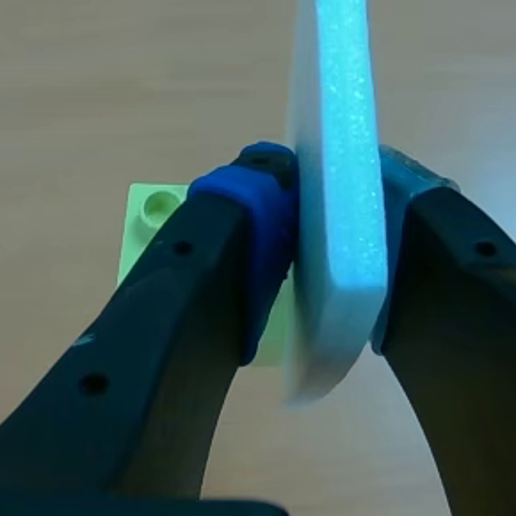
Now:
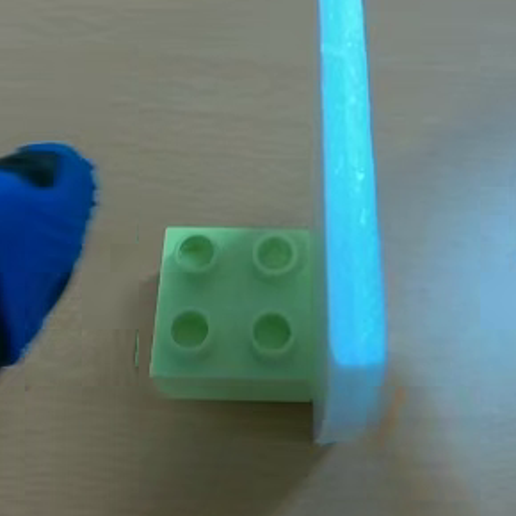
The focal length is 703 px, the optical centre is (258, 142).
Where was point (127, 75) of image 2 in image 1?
[40, 244]
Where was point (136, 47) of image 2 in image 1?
[45, 219]
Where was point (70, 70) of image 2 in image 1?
out of view
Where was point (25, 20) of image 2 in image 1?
out of view
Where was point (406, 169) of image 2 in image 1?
hidden
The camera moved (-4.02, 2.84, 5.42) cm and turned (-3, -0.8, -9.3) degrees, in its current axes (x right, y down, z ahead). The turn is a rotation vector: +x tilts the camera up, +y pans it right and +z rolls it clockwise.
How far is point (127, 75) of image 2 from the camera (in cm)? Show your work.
Same point in image 1: (40, 244)
Lens distortion: small
With the camera's turn undone = (40, 244) rotated by (3, 0.8, 9.3) degrees = (41, 171)
Shift in y = 171 - 75 = 96 px
Pixels from centre = 171 - 142 = 29 px
Depth = (focal length * move down - pixels from centre * move ahead) / shift = (703 * 2.84 - 29 * 5.42) / 96 = (1996.52 - 157.18) / 96 = 1839.34 / 96 = 19.2 cm
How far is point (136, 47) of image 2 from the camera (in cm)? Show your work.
Same point in image 1: (45, 219)
Lens distortion: small
With the camera's turn undone = (45, 219) rotated by (3, 0.8, 9.3) degrees = (50, 148)
Shift in y = 148 - 47 = 101 px
Pixels from centre = 148 - 142 = 6 px
Depth = (focal length * move down - pixels from centre * move ahead) / shift = (703 * 2.84 - 6 * 5.42) / 101 = (1996.52 - 32.52) / 101 = 1964 / 101 = 19.4 cm
